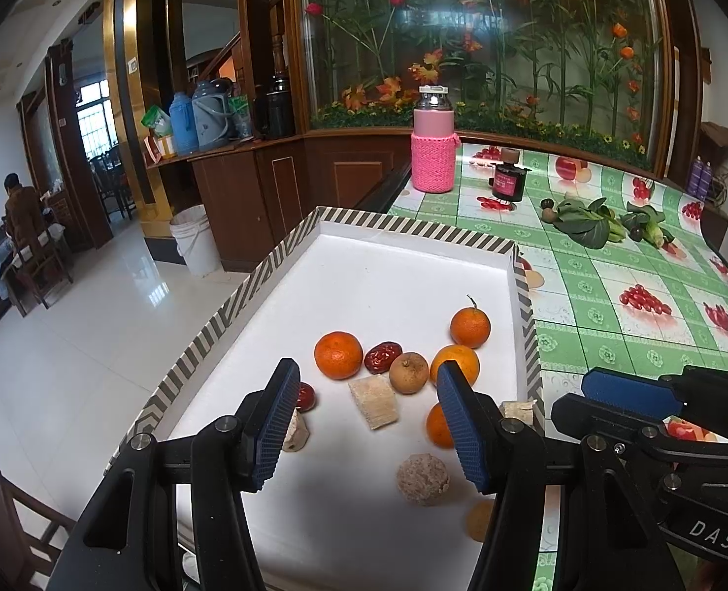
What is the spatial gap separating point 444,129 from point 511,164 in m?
0.140

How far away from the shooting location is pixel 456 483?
0.477 feet

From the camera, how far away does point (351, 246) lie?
1.104 ft

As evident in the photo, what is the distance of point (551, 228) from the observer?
1.280 feet

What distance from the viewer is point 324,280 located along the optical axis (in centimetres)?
29.0

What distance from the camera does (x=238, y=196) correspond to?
1.375 metres

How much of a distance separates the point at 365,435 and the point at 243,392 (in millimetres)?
90

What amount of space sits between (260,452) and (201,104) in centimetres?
156.8

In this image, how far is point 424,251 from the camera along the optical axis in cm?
32.5

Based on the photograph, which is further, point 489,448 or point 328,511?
point 328,511

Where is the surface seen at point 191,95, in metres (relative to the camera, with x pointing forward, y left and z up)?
(1.147, 0.909, 1.048)

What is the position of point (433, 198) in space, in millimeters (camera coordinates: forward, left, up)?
(485, -117, 164)

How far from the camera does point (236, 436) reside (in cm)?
7.1

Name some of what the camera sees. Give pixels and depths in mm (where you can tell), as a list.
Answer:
- stem [473, 302]
- dark jar [509, 180]: 450 mm
- rough brown ball [422, 480]: 135 mm
- pink knitted bottle [433, 139]: 435 mm
- brown longan [409, 373]: 184 mm

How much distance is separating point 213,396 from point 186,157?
5.152ft

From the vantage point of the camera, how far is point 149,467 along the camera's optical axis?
0.053 meters

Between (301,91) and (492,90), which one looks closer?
(492,90)

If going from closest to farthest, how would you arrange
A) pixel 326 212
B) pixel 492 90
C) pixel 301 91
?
1. pixel 326 212
2. pixel 492 90
3. pixel 301 91
